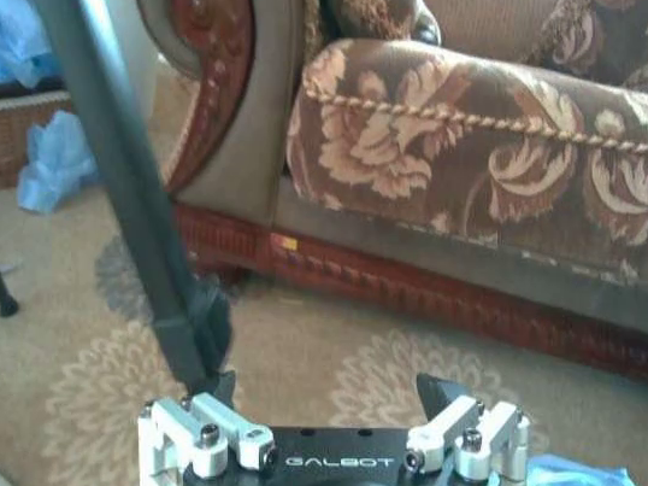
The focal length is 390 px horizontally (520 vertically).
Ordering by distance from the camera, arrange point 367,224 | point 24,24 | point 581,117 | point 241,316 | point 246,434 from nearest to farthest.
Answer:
point 246,434 → point 581,117 → point 367,224 → point 241,316 → point 24,24

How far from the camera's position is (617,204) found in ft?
2.145

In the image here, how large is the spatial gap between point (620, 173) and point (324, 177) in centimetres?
47.5

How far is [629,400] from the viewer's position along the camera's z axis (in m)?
0.932

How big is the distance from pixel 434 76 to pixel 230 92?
360 mm

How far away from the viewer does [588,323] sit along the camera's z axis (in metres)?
0.825

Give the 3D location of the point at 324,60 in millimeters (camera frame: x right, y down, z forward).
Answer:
(0, -240, 695)

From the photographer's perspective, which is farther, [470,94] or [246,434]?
[470,94]

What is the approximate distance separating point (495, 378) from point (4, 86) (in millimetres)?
1308

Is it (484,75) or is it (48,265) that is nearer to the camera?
(484,75)

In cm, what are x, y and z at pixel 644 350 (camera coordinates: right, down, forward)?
(66.1, 16.7, 82.9)

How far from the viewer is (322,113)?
66.3 cm

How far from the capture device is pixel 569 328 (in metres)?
0.826

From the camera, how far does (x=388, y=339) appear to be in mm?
913

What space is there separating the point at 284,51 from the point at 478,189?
38.2 centimetres

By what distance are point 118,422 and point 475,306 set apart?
0.699m

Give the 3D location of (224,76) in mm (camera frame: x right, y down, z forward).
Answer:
(-181, -227, 711)

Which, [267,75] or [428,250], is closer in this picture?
[267,75]

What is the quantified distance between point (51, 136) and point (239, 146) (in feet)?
2.020

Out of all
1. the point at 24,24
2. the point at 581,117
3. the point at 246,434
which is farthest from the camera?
the point at 24,24

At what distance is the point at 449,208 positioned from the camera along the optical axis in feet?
2.224

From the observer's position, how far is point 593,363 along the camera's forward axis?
33.38 inches

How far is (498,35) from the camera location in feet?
4.344
